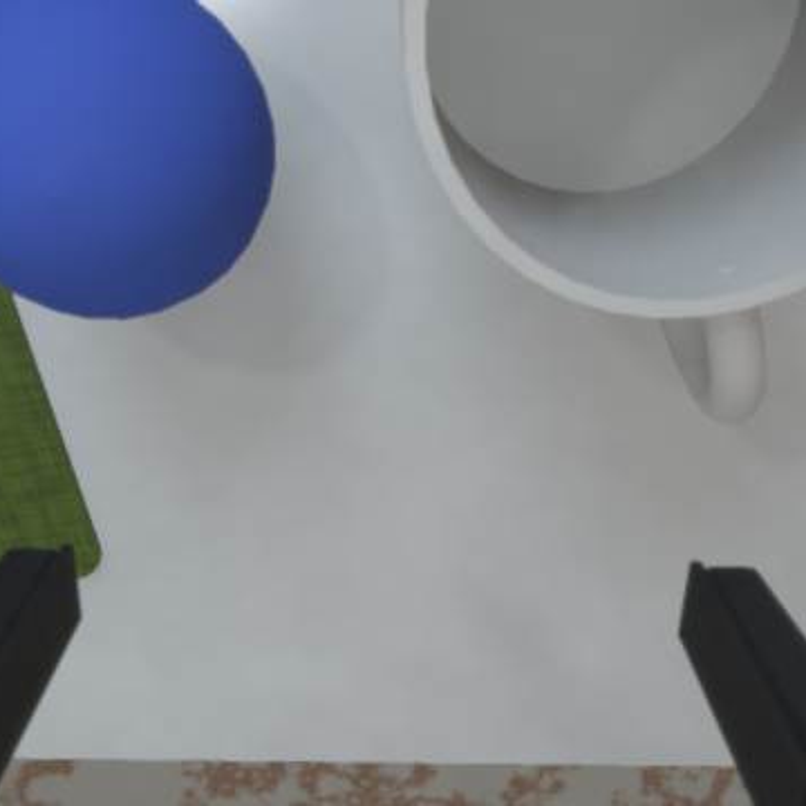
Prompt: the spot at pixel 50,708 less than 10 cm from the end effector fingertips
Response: No

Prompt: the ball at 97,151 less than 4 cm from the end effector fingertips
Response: No

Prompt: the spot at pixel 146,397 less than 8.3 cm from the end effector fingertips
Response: No

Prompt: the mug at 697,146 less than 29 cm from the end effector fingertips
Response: Yes

